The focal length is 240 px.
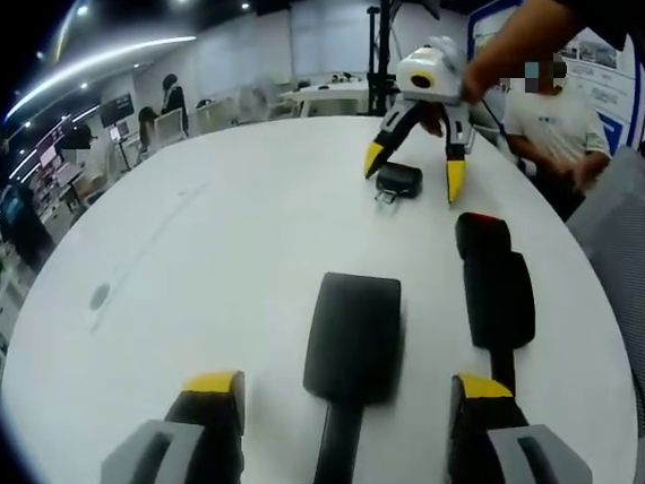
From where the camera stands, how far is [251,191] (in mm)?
315

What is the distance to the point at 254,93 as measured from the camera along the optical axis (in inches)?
133.68

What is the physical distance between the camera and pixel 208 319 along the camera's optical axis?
0.164m

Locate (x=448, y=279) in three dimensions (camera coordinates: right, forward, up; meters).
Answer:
(0.101, 0.171, -0.029)

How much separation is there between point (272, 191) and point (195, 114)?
14.297ft

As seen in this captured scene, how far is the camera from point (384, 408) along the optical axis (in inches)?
4.19

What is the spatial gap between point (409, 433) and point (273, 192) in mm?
291

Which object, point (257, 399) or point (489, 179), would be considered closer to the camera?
point (257, 399)

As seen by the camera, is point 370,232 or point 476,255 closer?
point 476,255

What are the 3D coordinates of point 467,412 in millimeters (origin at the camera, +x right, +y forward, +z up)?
(55, 62, -65)

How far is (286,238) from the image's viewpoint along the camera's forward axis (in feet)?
0.749

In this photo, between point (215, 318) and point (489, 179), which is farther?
point (489, 179)

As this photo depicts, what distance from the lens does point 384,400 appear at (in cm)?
11.0

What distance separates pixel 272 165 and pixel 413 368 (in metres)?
0.355

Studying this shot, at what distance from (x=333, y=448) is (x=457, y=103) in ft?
1.121

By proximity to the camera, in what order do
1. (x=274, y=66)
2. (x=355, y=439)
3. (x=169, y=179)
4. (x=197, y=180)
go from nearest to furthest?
(x=355, y=439)
(x=197, y=180)
(x=169, y=179)
(x=274, y=66)

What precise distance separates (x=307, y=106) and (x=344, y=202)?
196.0cm

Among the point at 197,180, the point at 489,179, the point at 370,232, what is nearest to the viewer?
the point at 370,232

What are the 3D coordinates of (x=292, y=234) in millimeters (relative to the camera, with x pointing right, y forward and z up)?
(-29, 232, 7)

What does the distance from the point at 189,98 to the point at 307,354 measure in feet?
17.291

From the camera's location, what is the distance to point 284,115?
2.290 meters

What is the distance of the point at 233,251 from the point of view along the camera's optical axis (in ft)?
0.727

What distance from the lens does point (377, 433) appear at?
0.096 metres
